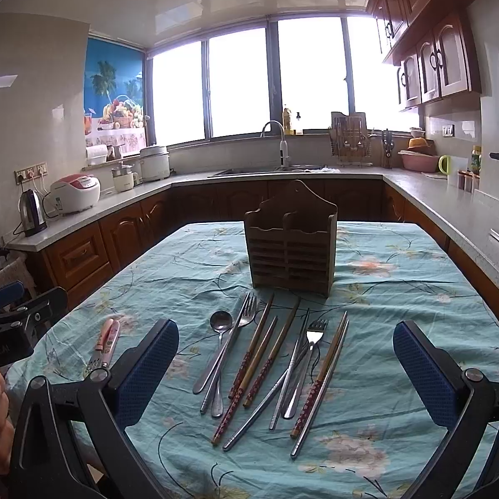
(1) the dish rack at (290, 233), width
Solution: It's about 15 centimetres across.
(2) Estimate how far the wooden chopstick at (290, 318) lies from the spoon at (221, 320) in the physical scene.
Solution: About 10 centimetres.
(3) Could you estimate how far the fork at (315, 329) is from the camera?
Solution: Maybe 35 centimetres.
